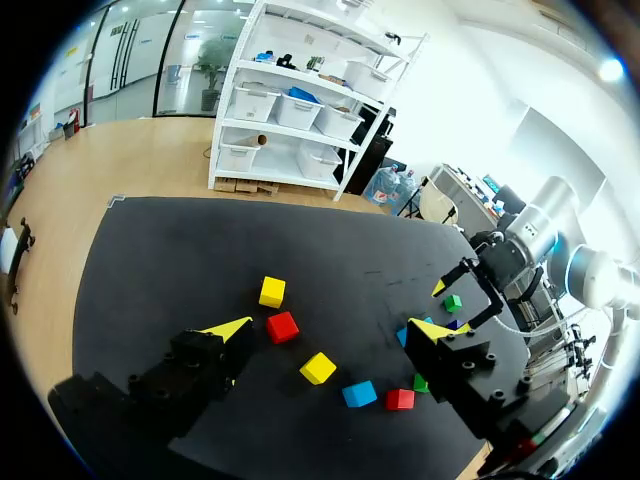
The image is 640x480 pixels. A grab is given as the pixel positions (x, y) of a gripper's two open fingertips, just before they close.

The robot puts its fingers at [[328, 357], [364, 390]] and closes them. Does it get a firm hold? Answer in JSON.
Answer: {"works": false, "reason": "slips"}

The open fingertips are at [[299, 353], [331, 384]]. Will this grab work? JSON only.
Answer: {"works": true}

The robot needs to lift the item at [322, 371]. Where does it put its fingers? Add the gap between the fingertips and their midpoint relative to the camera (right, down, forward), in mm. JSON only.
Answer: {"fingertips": [[300, 356], [328, 383]], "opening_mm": 52, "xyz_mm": [-19, 163, 238]}

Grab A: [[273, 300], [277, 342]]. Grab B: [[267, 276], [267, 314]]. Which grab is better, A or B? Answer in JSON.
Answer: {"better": "B", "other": "finger_hits_object"}

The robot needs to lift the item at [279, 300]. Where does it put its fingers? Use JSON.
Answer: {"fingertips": [[253, 291], [287, 300]]}

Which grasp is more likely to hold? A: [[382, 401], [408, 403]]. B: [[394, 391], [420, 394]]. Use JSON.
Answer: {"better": "A", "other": "finger_hits_object"}

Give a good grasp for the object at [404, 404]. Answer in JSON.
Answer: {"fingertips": [[389, 417], [399, 384]]}

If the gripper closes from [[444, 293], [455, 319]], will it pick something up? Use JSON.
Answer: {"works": true}

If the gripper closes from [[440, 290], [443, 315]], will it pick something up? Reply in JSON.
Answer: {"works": false, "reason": "misses"}

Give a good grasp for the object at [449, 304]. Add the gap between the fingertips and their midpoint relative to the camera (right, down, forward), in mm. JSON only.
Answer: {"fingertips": [[440, 296], [459, 315]], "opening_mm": 78, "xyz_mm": [293, 150, 437]}

